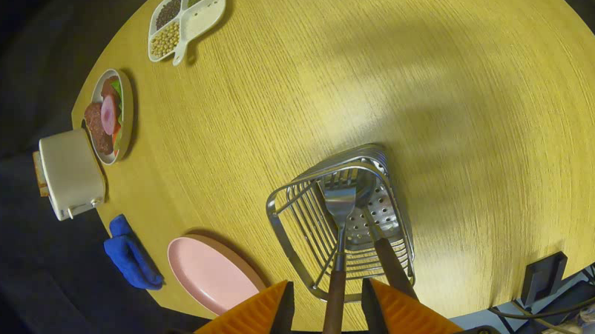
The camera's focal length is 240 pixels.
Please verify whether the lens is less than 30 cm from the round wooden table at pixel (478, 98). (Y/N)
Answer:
Y.
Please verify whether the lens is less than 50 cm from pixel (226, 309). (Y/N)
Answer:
Y.
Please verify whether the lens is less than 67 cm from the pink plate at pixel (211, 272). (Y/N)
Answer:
Y.
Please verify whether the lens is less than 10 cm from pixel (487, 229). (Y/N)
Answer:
N.
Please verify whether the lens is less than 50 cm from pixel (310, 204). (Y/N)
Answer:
Y.
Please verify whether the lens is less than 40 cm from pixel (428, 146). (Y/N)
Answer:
Y.
